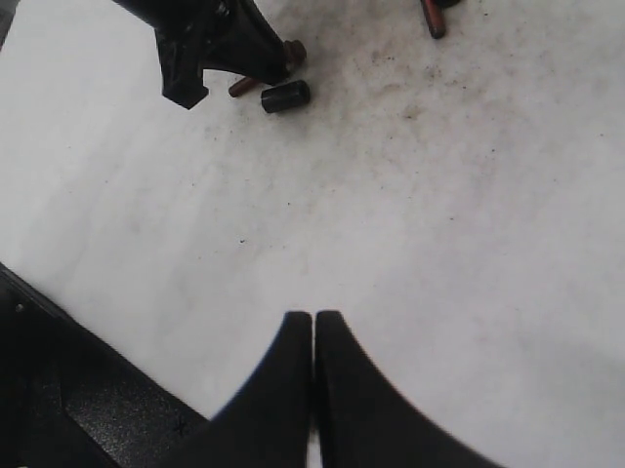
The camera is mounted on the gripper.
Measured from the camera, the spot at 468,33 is 30.2 centimetres away.
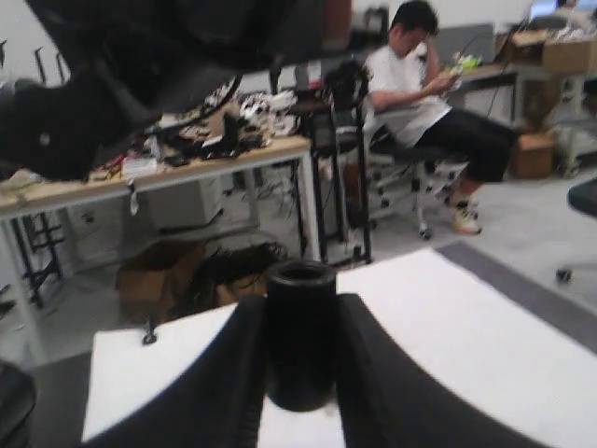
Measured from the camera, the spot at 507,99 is 360.5 centimetres away.
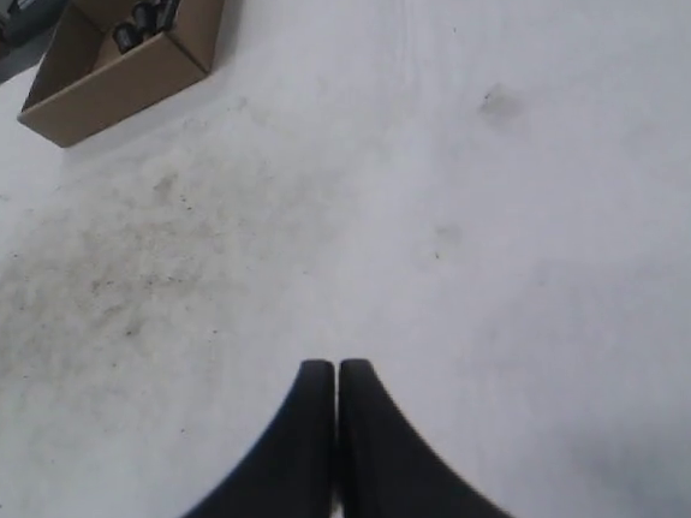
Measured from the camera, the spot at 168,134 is 39.1 centimetres away.
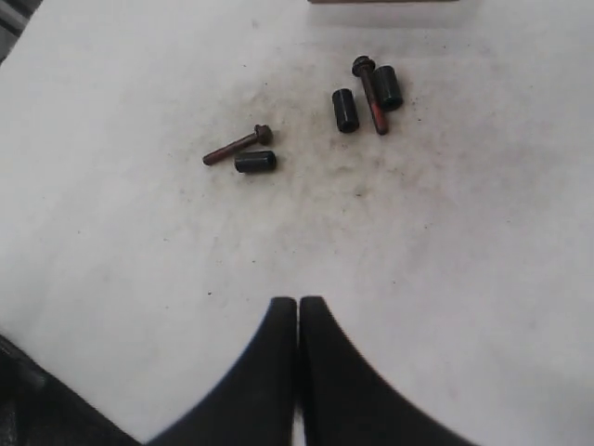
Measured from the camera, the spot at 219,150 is 43.5 centimetres away.
